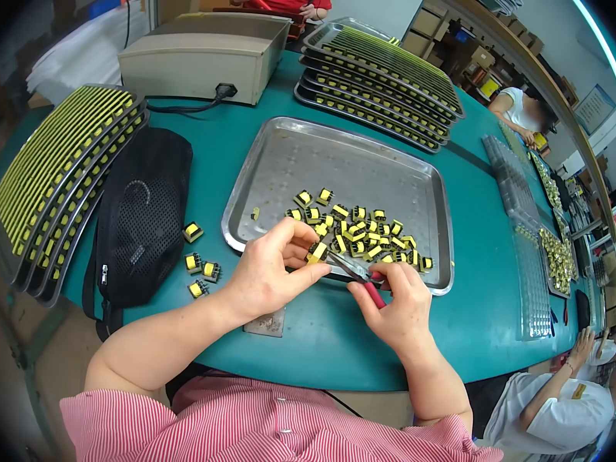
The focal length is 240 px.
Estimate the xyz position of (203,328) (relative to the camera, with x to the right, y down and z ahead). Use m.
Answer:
(-0.098, 0.091, 0.192)

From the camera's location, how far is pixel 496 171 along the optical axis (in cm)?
57.1

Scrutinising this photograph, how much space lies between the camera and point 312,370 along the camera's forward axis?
0.872ft

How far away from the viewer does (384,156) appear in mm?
446

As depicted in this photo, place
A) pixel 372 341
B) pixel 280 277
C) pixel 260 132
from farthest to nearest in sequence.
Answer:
pixel 260 132
pixel 372 341
pixel 280 277

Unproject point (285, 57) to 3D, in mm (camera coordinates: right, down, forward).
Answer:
(-65, -512, 557)

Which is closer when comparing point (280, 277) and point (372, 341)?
point (280, 277)

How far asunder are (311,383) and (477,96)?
3.002 meters

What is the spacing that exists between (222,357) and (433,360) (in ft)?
0.852

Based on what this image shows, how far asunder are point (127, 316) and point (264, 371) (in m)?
0.197

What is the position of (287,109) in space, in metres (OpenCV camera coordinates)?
(-0.045, -0.265, 0.464)

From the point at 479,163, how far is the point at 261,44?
68.0 cm

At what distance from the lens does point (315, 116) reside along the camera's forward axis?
0.469m

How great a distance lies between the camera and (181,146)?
1.027ft

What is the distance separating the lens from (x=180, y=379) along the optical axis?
0.389m

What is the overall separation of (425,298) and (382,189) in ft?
0.788

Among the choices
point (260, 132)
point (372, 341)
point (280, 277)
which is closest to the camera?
point (280, 277)

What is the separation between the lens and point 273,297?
20.6 cm

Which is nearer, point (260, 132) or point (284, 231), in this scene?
point (284, 231)

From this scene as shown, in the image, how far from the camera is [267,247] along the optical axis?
0.209 metres

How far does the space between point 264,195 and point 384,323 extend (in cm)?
24.5

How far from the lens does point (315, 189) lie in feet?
1.240
